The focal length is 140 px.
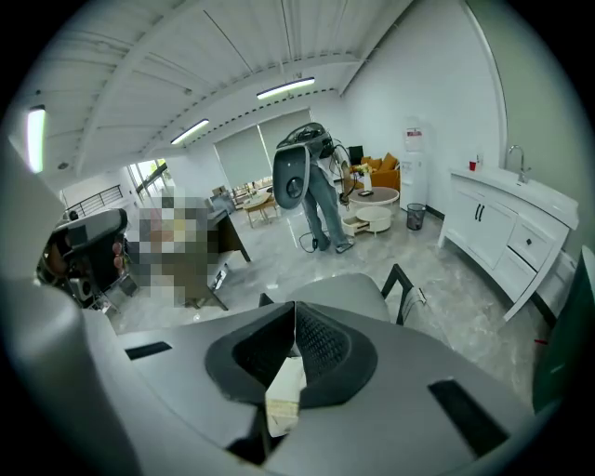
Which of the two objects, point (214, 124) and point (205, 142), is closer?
point (214, 124)

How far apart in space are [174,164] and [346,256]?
6505 mm

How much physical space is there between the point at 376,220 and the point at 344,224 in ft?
1.249

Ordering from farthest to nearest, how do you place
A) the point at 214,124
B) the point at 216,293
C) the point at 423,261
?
1. the point at 214,124
2. the point at 216,293
3. the point at 423,261

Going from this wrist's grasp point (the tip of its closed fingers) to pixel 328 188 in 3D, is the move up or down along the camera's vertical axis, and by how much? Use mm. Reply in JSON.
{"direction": "up", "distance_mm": 440}

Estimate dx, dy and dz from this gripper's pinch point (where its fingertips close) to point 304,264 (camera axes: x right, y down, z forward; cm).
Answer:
(7.7, 25.7, 138.4)

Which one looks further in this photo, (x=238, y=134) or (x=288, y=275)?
(x=238, y=134)

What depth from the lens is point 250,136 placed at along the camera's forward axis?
3909 mm

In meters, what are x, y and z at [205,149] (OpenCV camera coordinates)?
(-3.171, -2.985, 3.881)

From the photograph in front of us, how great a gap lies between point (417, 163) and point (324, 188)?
1.414 metres

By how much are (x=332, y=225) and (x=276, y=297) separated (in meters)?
0.830

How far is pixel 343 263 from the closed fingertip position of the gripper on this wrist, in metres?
1.336

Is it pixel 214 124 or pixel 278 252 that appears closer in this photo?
pixel 278 252

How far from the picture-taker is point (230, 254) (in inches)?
65.33

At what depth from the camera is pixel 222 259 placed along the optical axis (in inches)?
61.36

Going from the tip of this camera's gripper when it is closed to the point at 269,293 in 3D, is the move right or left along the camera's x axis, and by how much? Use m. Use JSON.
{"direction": "left", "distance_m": 0.268}

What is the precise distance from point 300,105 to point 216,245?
4.595 m

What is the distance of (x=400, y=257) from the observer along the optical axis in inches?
46.10

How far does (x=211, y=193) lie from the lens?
4722mm

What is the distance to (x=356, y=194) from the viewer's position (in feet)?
5.390

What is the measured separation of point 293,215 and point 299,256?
1.340 m

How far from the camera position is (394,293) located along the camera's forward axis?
2.966 feet

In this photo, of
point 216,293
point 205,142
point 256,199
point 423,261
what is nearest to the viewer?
point 423,261

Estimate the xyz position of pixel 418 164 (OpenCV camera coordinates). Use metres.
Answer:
(1.522, -0.904, 1.329)

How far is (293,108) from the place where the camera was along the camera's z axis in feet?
11.222

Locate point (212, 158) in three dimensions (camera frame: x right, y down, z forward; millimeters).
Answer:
(-2963, -2679, 4072)

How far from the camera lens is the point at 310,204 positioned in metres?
1.269
